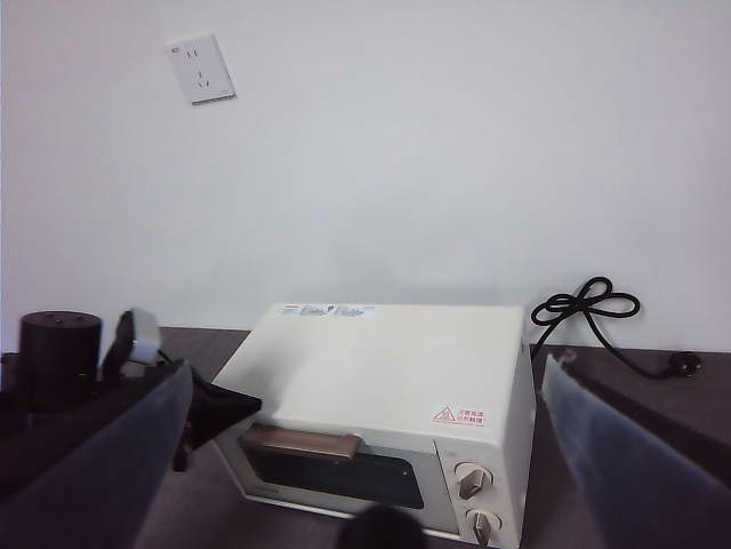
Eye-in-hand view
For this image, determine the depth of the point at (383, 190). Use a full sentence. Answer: Along the camera's viewing axis, the point at (383, 190) is 0.792 m out.
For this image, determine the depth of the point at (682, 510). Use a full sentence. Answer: Along the camera's viewing axis, the point at (682, 510) is 0.085 m out.
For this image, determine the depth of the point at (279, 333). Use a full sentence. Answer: Along the camera's viewing axis, the point at (279, 333) is 0.699 m out.
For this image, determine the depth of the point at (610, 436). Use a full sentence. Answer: Along the camera's viewing axis, the point at (610, 436) is 0.104 m out.
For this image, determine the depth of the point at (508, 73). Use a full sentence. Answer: Along the camera's viewing axis, the point at (508, 73) is 0.641 m out.
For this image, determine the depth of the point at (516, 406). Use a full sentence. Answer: Along the camera's viewing axis, the point at (516, 406) is 0.552 m out.
